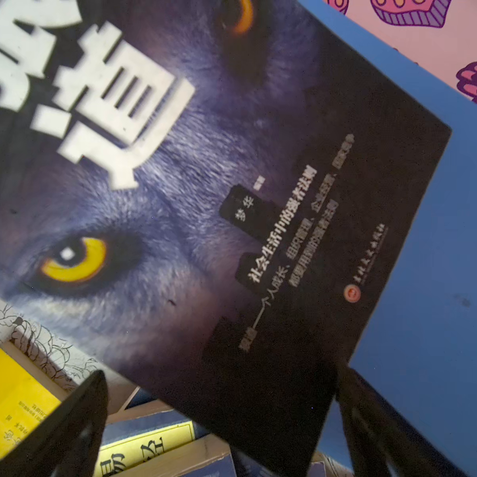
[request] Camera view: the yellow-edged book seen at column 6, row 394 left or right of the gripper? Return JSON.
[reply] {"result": "left"}
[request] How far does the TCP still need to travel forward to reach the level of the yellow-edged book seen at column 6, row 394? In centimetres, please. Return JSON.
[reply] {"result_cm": 7.5}
